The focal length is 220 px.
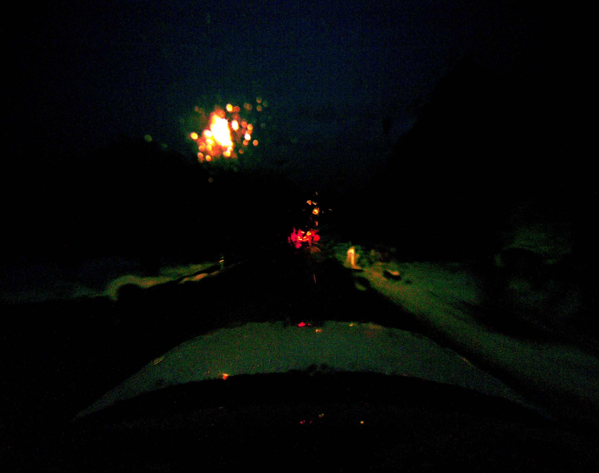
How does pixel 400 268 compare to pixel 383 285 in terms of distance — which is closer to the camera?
pixel 383 285

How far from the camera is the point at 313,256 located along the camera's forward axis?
1675 centimetres

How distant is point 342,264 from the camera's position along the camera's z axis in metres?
12.1

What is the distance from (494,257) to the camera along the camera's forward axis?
3558 millimetres

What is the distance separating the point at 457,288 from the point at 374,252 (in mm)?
6954

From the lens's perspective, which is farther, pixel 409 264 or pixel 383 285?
pixel 409 264

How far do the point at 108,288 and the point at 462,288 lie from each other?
39.0 ft

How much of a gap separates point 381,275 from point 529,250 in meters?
4.94

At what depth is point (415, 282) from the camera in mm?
6782

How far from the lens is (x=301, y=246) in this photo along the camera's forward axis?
122ft

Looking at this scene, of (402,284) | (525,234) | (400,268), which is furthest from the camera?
(400,268)

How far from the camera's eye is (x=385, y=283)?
7.03 metres

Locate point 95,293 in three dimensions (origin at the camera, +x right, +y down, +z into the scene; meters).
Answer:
(-7.49, 2.06, 8.05)

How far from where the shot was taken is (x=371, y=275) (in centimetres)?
838

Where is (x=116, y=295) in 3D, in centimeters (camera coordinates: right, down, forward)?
(-657, 210, 788)

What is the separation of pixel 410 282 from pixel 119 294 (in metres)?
9.91

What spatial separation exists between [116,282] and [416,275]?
38.9 ft

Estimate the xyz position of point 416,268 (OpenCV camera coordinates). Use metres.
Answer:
(4.60, 1.35, 9.17)

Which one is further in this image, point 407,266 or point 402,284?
point 407,266

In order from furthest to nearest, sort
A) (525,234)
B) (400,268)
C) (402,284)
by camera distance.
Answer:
(400,268)
(402,284)
(525,234)

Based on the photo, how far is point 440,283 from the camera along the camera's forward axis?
6.43 metres

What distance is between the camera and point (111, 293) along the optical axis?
7910 millimetres

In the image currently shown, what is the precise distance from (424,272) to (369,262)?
5.35 meters
